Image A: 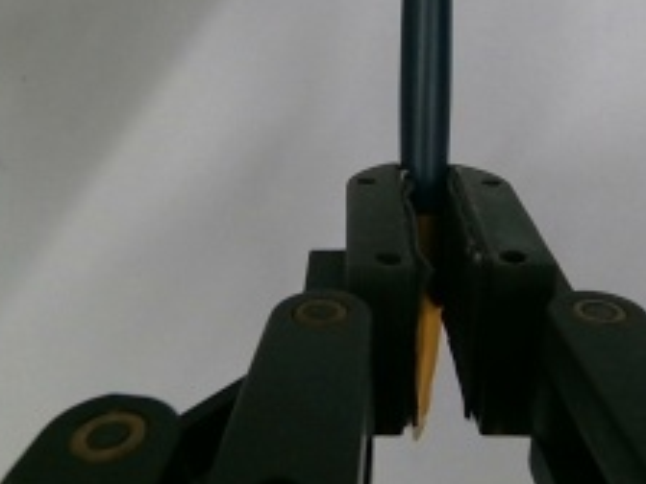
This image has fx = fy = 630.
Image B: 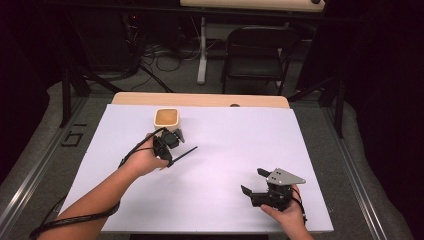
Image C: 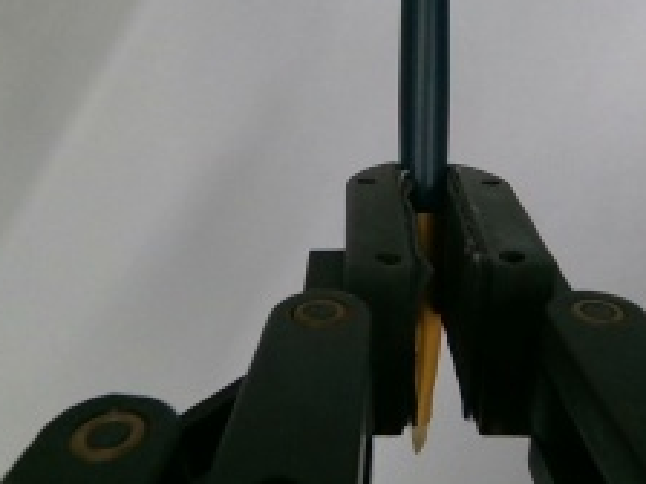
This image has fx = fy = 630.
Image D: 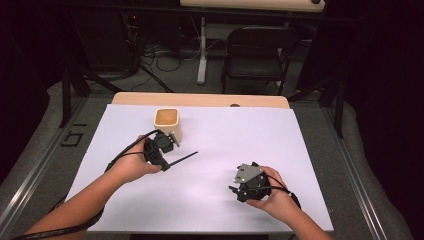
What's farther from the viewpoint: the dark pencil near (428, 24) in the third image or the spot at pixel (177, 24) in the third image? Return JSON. {"result": "spot at pixel (177, 24) in the third image"}
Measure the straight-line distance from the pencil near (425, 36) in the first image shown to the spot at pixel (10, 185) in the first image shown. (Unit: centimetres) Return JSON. {"result_cm": 11.8}
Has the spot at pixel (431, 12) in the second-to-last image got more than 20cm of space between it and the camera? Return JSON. {"result": false}
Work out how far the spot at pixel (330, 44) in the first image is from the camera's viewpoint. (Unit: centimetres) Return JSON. {"result_cm": 14.7}
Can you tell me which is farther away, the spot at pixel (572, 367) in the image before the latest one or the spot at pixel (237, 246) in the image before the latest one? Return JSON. {"result": "spot at pixel (237, 246) in the image before the latest one"}
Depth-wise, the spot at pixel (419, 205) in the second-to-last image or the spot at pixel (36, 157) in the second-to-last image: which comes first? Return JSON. {"result": "spot at pixel (419, 205) in the second-to-last image"}
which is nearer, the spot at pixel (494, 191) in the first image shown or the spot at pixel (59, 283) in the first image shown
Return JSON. {"result": "spot at pixel (494, 191) in the first image shown"}
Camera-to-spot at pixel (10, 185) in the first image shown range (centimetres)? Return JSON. {"result_cm": 16.1}
